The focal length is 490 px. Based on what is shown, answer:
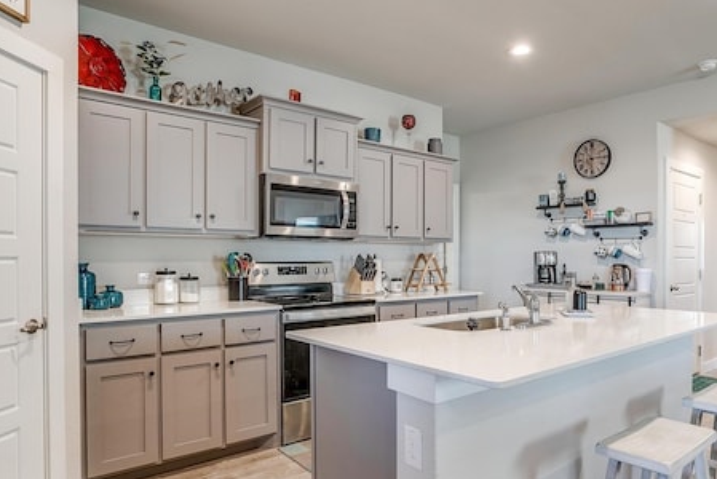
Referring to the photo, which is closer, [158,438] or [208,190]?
[158,438]

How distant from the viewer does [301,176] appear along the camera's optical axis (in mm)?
3661

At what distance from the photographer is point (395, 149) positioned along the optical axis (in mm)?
4378

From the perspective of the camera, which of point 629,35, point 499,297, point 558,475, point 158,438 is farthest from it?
point 499,297

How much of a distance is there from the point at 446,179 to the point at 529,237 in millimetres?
1263

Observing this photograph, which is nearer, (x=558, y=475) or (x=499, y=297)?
(x=558, y=475)

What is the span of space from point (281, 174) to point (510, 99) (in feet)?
8.30

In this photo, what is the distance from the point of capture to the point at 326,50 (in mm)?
3781

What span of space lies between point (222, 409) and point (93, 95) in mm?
1925

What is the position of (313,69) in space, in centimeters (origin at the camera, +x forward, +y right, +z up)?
(419, -35, 140)

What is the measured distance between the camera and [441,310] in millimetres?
4194

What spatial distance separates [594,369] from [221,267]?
104 inches

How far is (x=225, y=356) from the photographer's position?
9.76 feet

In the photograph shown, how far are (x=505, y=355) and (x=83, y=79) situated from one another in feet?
9.09

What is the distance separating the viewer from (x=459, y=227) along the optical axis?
20.2 ft

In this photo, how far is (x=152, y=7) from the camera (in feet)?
10.6

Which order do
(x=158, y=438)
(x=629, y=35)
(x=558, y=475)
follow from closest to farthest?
(x=558, y=475) < (x=158, y=438) < (x=629, y=35)

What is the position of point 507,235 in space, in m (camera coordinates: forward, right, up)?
(5.51, 1.72, 0.04)

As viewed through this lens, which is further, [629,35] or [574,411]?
[629,35]

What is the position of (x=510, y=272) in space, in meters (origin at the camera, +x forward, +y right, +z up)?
(5.44, 1.74, -0.38)

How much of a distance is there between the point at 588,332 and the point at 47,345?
7.76 ft

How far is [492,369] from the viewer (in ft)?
4.21

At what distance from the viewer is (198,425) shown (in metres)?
2.87
